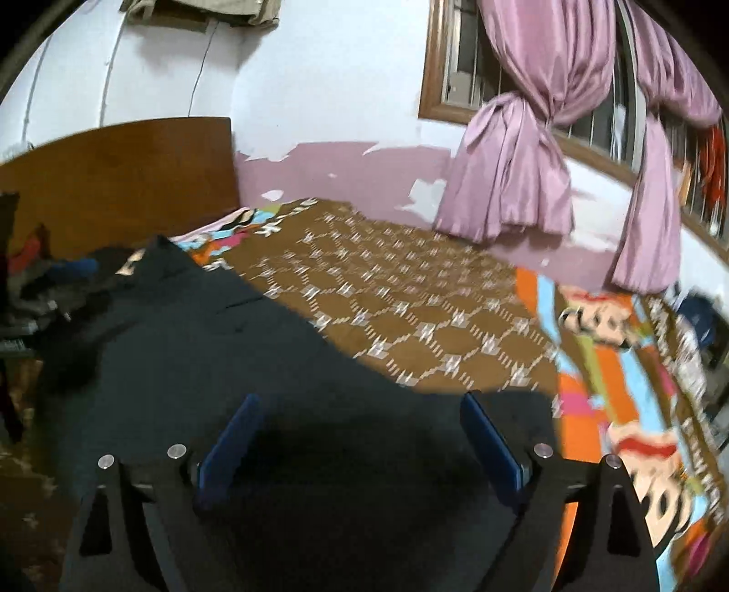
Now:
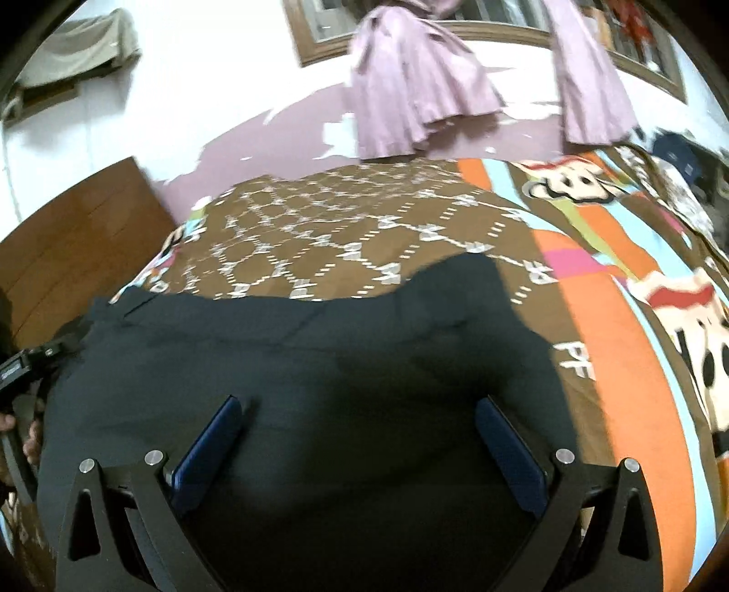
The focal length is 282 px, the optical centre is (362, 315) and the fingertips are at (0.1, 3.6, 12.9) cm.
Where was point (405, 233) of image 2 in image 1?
[471, 338]
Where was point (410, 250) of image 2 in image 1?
[469, 354]
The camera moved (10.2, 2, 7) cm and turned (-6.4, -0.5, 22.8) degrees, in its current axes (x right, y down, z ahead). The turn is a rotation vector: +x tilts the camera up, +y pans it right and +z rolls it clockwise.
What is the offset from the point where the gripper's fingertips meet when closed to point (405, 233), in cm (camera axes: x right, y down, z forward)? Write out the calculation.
Same point in image 1: (471, 338)
Lens distortion: too large to triangulate
Depth: about 31.1 cm
Right of the camera: about 4.9 cm
Down from the camera: about -9.3 cm
Offset = (right, down, depth) - fingertips = (4.9, -9.3, 31.1) - (0.1, 3.6, 12.9) = (4.8, -12.9, 18.2) cm
Is that point where the fingertips would close? no
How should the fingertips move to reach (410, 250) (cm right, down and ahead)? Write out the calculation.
Same point in image 1: (469, 354)
Lens distortion: too large to triangulate
Depth: about 29.1 cm
Right of the camera: about 5.1 cm
Down from the camera: about -6.9 cm
Offset = (right, down, depth) - fingertips = (5.1, -6.9, 29.1) - (0.1, 3.6, 12.9) = (5.0, -10.5, 16.2) cm
Is that point where the fingertips would close? no
